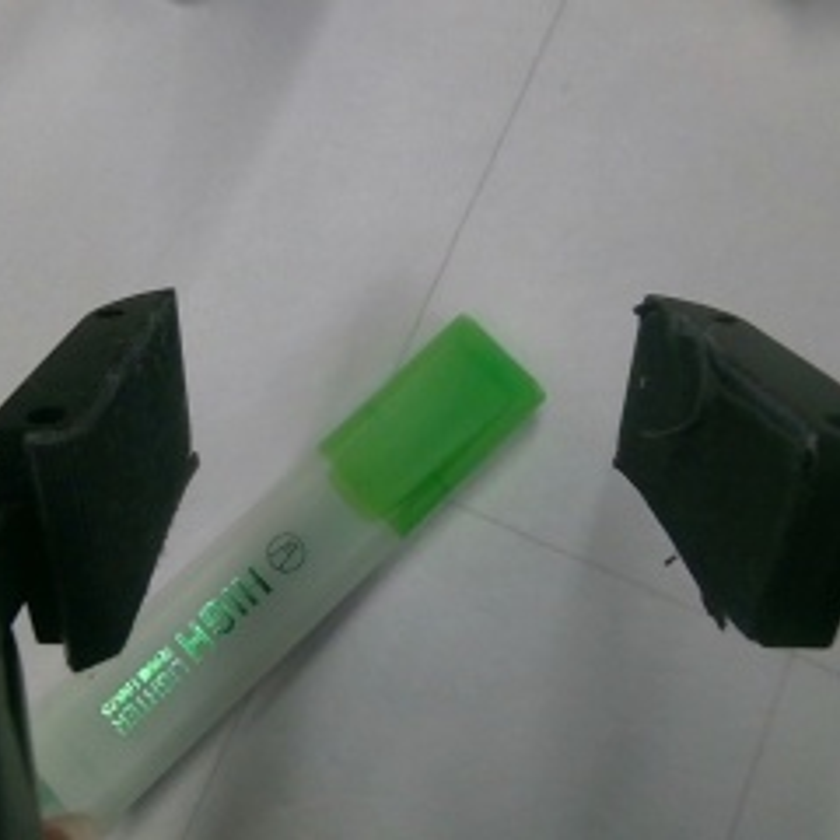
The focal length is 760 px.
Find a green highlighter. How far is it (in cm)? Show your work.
Pixel: (316, 554)
Edge pixels: (228, 529), (319, 626)
Apparent size = sqrt((319 - 228)^2 + (626 - 529)^2) = 133 px
Real size: about 2.5 cm
Depth = focal length * real size / apparent size = 760 * 2.5 / 133 = 14.3 cm
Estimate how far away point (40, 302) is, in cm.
16.2
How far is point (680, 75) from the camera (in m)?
0.166
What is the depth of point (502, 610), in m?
0.148
